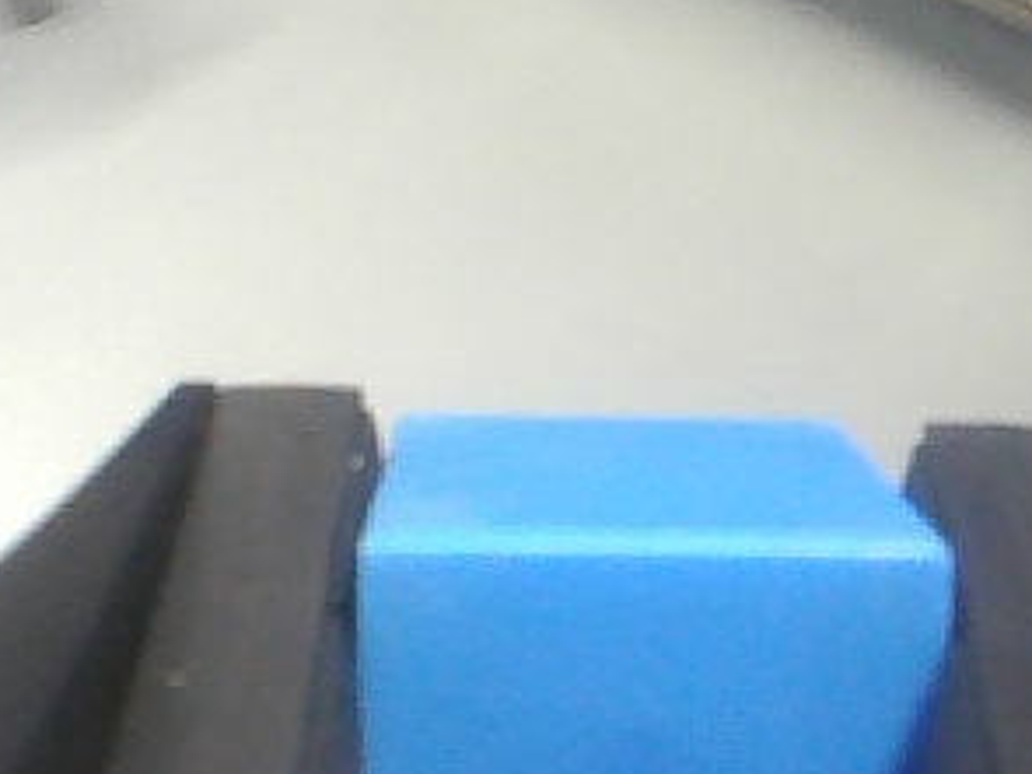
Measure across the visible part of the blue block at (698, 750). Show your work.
True size ≈ 3.4 cm
Endpoints: (366, 745), (912, 754)
Size in pixels = √((912 − 366)² + (754 − 745)²) = 546 px
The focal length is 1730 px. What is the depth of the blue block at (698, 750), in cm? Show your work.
Distance = focal length × true size ÷ size in pixels = 1730 × 3.4 ÷ 546 = 10.8 cm
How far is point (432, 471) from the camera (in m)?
0.117
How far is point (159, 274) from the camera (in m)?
1.297
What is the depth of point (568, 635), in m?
0.106
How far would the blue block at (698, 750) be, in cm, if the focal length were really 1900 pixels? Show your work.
Distance = focal length × true size ÷ size in pixels = 1900 × 3.4 ÷ 546 = 11.8 cm
